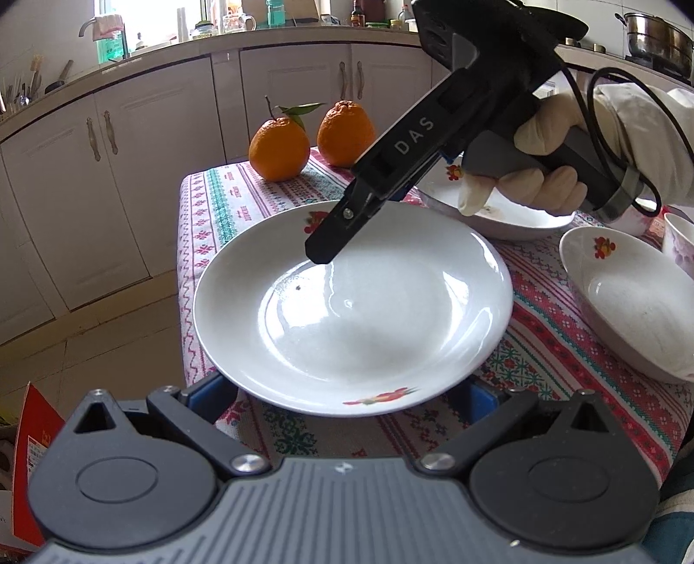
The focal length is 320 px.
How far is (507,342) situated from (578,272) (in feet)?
0.334

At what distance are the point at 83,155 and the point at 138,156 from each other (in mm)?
189

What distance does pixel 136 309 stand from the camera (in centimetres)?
104.6

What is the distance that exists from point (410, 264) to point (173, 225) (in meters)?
0.999

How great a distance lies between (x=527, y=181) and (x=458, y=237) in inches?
2.33

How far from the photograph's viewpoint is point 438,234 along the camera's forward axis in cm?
20.8

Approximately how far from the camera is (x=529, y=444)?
0.193 ft

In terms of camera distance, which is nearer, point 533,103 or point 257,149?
point 533,103

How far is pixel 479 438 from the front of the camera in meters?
0.068

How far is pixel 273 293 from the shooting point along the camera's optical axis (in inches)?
7.78

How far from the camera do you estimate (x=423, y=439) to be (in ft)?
0.444

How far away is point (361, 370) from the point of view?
0.153 metres

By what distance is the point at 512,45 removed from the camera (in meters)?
0.110

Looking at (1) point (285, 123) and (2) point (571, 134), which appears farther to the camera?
(1) point (285, 123)

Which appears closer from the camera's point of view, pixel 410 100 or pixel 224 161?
pixel 224 161

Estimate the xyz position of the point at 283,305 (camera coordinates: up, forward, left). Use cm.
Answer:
(-0.8, 19.0, 3.5)

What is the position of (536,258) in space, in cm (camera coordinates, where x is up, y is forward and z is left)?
(2.9, 24.7, -16.9)
